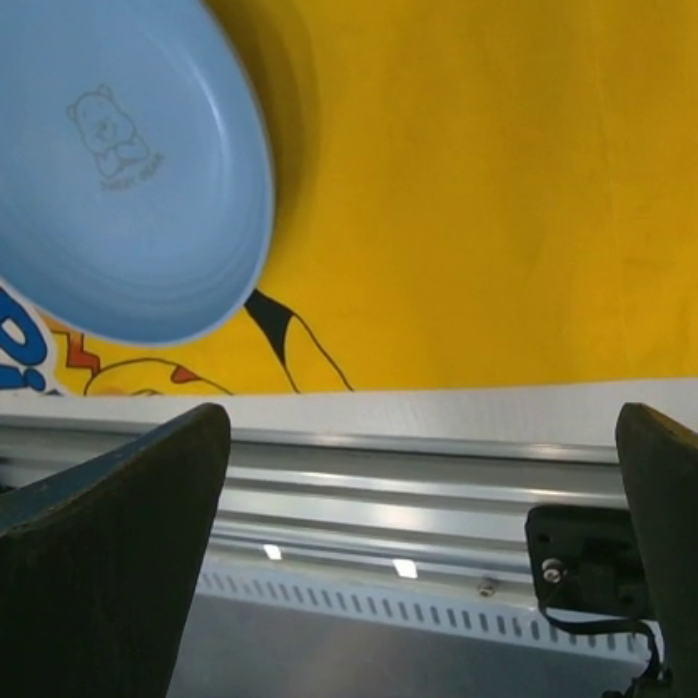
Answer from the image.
Is the rail @ <406, 485> still farther away than 41 millimetres along the line the tool tip is pointing?
a. Yes b. No
-> a
After a 100 millimetres push forward along its pointing axis, is the end effector still shy of the plate @ <87, 134>?
a. No b. Yes
-> b
Measure the sideways offset of the plate @ <87, 134> from the jaws.
a. 159 millimetres to the left b. 159 millimetres to the right
-> a
Can you confirm the rail @ <406, 485> lies to the right of the end effector?
a. No b. Yes
-> a
